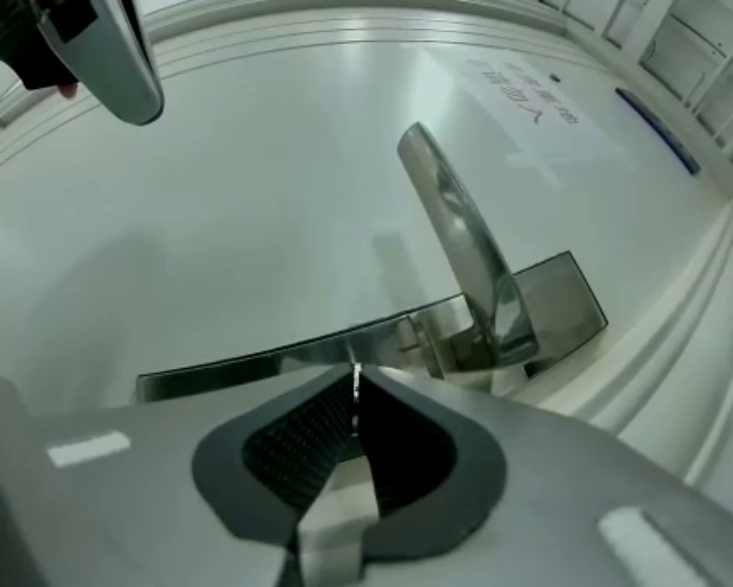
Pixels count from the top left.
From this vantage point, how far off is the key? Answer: roughly 11.5 centimeters
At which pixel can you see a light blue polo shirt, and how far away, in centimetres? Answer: no light blue polo shirt in view
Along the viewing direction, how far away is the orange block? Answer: can't see any orange block
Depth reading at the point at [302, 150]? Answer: roughly 20.0 centimeters
